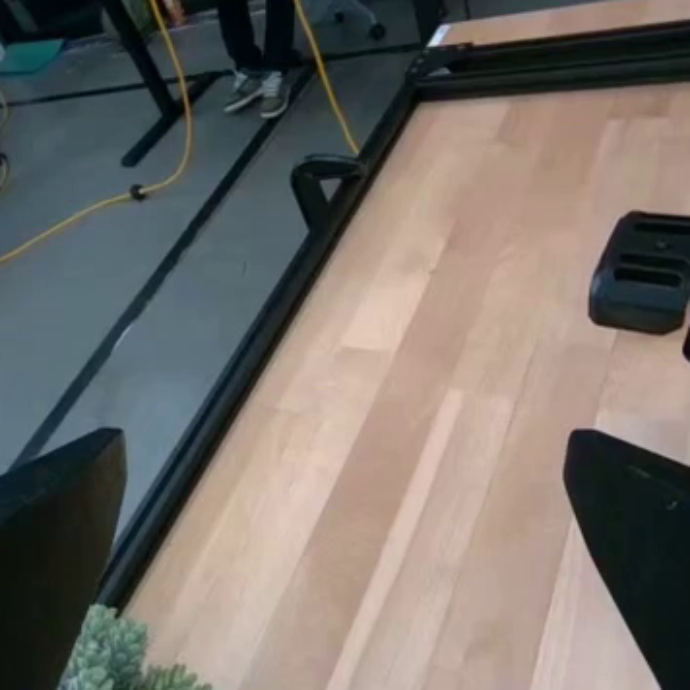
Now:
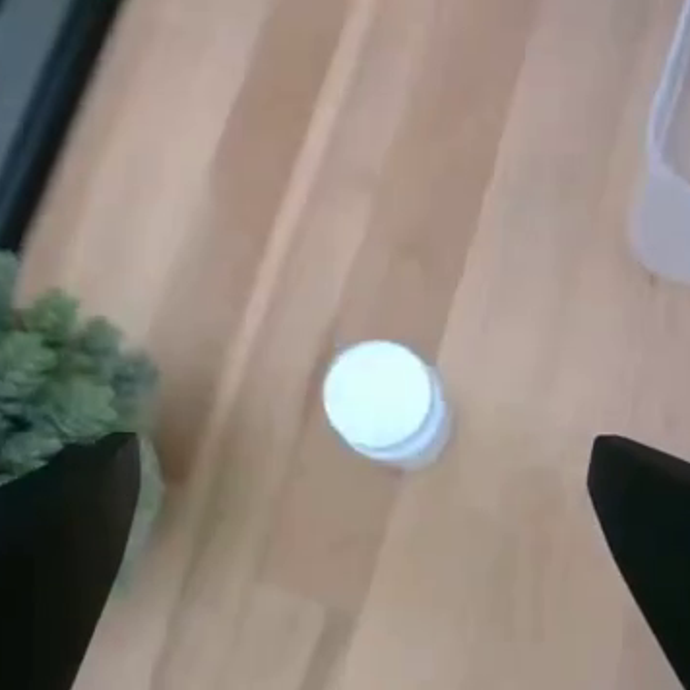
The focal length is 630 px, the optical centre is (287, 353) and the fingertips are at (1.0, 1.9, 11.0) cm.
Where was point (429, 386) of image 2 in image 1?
out of view
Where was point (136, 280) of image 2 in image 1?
[226, 653]
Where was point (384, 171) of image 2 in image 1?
[461, 568]
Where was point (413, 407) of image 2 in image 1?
out of view
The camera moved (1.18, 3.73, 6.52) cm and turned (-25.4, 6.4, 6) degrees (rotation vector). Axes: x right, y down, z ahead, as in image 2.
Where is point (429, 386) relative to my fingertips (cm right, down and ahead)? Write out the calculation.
Match in image 1: out of view, so can't triangulate
Estimated depth ~ 20.1 cm
Right of the camera = (x - centre x) * depth / focal length = (429 - 287) * 20.1 / 630 = 4.5 cm
Down from the camera = (y - centre y) * depth / focal length = (386 - 353) * 20.1 / 630 = 1.1 cm
Offset = (right, down, depth) - fingertips = (4.5, 1.1, 20.1) - (1.0, 1.9, 11.0) = (3.5, -0.8, 9.1) cm
Between the fingers? no
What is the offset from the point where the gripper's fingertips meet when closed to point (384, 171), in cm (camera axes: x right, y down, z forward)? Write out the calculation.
Match in image 1: (461, 568)
Lens distortion: small
Without the rotation = (461, 568) rotated by (25.4, -6.4, -6) degrees = (386, 265)
Shift in y = 265 - 171 = 94 px
Pixels from centre = 265 - 353 = -88 px
Depth = (focal length * move down - pixels from centre * move ahead) / shift = (630 * 3.73 - (-88) * 6.52) / 94 = (2349.9 - (-573.76)) / 94 = 2923.66 / 94 = 31.1 cm
Right of the camera = (x - centre x) * depth / focal length = (384 - 287) * 31.1 / 630 = 4.8 cm
Down from the camera = (y - centre y) * depth / focal length = (171 - 353) * 31.1 / 630 = -9.0 cm
Offset = (right, down, depth) - fingertips = (4.8, -9.0, 31.1) - (1.0, 1.9, 11.0) = (3.8, -10.9, 20.1) cm
Between the fingers? no
